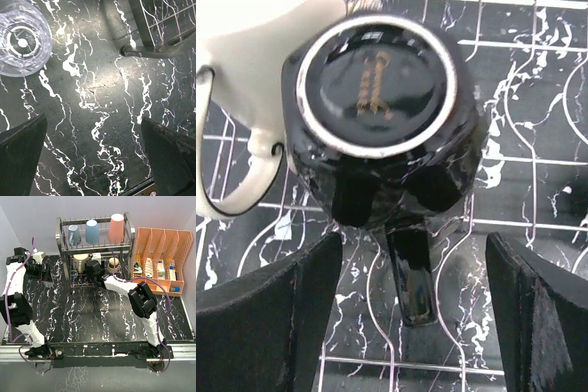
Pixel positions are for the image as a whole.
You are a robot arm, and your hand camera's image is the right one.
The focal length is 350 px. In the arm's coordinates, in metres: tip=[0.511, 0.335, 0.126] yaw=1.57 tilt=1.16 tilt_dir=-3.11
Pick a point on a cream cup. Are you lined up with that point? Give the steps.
Cream cup: pixel (237, 18)
Where the gripper would land if it went straight down: (427, 261)
Offset right in the image ≈ -0.054 m
Offset up in the image ≈ 0.064 m
Image right, in the arm's axes = (cos(yaw), sin(yaw)) = (cos(1.57), sin(1.57)) = (0.001, 1.000)
Image up, in the arm's axes = (-sin(yaw), cos(yaw)) = (-1.000, 0.001)
Move = offset right × image right + offset up × image up = -0.054 × (0.001, 1.000) + 0.064 × (-1.000, 0.001) = (-0.064, -0.054) m
Target = tip + move = (0.511, 0.335) + (-0.064, -0.054) = (0.447, 0.281) m
Length of the move = √((-0.064)² + (-0.054)²) = 0.084 m
Lined up (within 0.02 m)? 0.084 ≥ 0.02, so no
